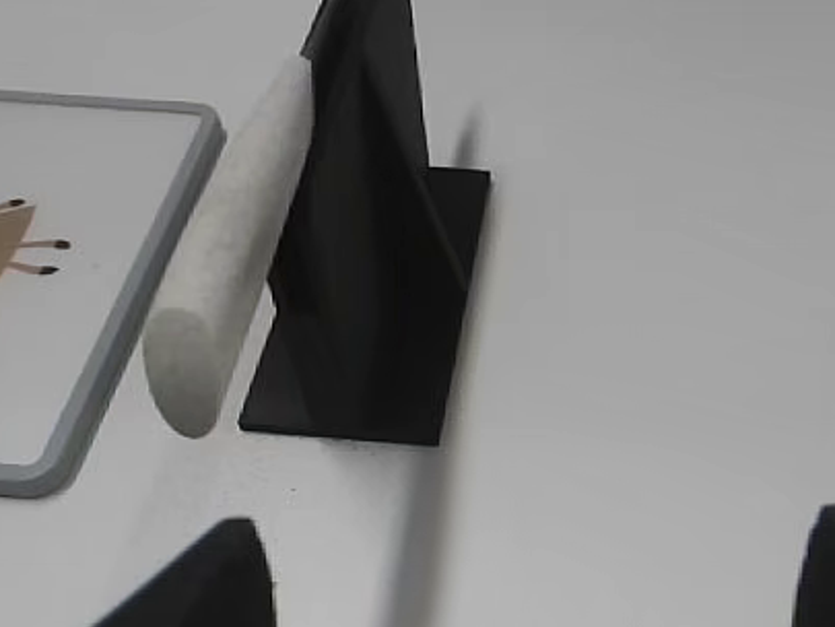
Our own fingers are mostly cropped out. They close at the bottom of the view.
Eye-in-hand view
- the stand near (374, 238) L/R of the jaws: Left
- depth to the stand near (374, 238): 37.6cm
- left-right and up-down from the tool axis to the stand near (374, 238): 5.7cm left, 3.3cm down
